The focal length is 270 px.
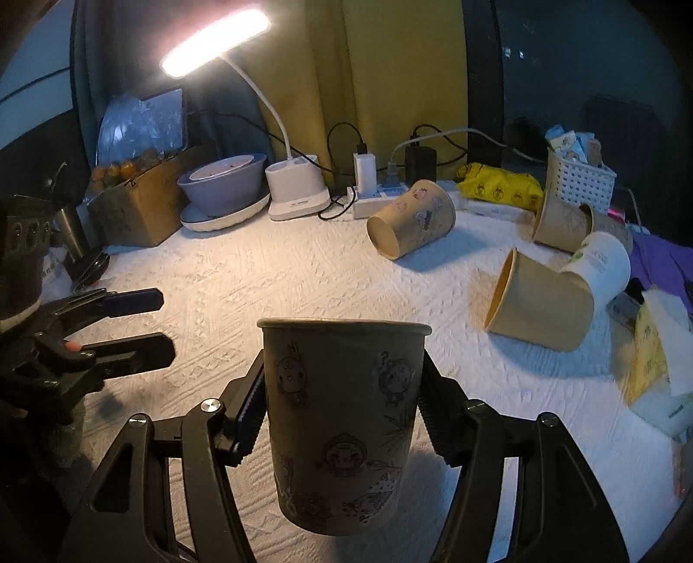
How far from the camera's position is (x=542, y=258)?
0.254 m

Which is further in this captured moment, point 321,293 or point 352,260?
point 352,260

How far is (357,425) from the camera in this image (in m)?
0.070

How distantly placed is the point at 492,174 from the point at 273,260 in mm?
320

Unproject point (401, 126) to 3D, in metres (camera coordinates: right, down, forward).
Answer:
(0.089, -0.239, 0.349)

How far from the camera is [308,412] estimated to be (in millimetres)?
72

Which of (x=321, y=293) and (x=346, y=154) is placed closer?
(x=321, y=293)

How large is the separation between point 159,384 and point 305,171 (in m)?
0.361

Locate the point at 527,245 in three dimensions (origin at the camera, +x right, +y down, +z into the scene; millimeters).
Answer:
(234, -48, 278)

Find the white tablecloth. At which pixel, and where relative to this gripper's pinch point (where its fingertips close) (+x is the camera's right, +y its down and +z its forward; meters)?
(243, 277), offset (-0.116, -0.043, 0.161)

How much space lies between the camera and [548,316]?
142 millimetres

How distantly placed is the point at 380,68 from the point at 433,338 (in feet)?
1.191

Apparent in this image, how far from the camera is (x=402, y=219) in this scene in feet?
0.836

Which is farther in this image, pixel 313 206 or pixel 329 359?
pixel 313 206

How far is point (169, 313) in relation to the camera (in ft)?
0.827

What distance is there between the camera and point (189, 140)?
429mm

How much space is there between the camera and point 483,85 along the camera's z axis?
0.294 metres

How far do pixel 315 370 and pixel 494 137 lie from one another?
46.5 cm
